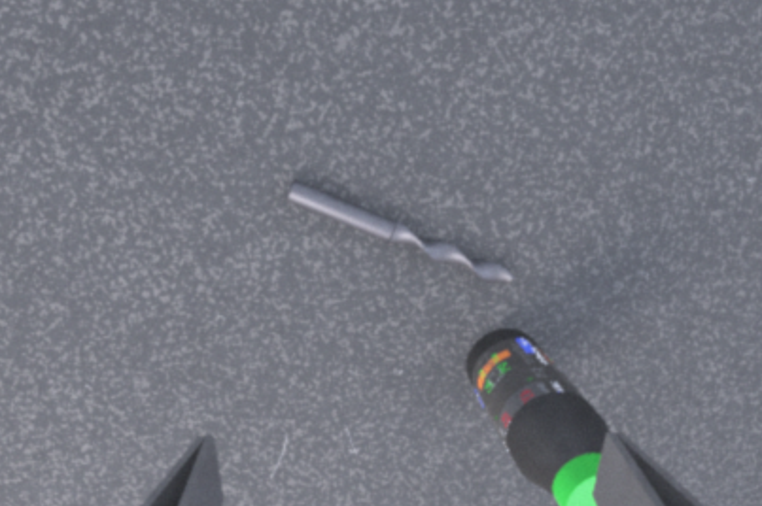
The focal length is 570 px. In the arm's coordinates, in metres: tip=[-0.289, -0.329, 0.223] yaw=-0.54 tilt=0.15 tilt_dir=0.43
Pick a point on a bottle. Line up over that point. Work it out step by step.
Bottle: at (541, 420)
Spot straight below the gripper: (343, 227)
Error right in the picture ≈ 0.083 m
Error up in the picture ≈ -0.070 m
Picture right, in the arm's axes = (cos(yaw), sin(yaw)) = (cos(-0.54), sin(-0.54)) = (0.858, -0.514)
Picture up, in the arm's axes = (-sin(yaw), cos(yaw)) = (0.514, 0.858)
Move = error right · picture right + error up · picture up = 0.083 · (0.858, -0.514) + (-0.070) · (0.514, 0.858) = (0.035, -0.103) m
Goal = tip + move = (-0.289, -0.329) + (0.035, -0.103) = (-0.254, -0.432) m
Distance to move = √(0.035² + (-0.103)²) = 0.109 m
Lined up before moving (within 0.02 m)? 0.109 ≥ 0.02, so no
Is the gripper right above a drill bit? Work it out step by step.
Drill bit: at (390, 231)
Spot straight below the gripper: (343, 227)
Error right in the picture ≈ 0.023 m
Error up in the picture ≈ 0.000 m
Picture right, in the arm's axes = (cos(yaw), sin(yaw)) = (cos(-0.54), sin(-0.54)) = (0.858, -0.514)
Picture up, in the arm's axes = (-sin(yaw), cos(yaw)) = (0.514, 0.858)
Move = error right · picture right + error up · picture up = 0.023 · (0.858, -0.514) + 0.000 · (0.514, 0.858) = (0.020, -0.012) m
Goal = tip + move = (-0.289, -0.329) + (0.020, -0.012) = (-0.269, -0.341) m
Distance to move = √(0.020² + (-0.012)²) = 0.023 m
Lined up (within 0.02 m)? 0.023 ≥ 0.02, so no
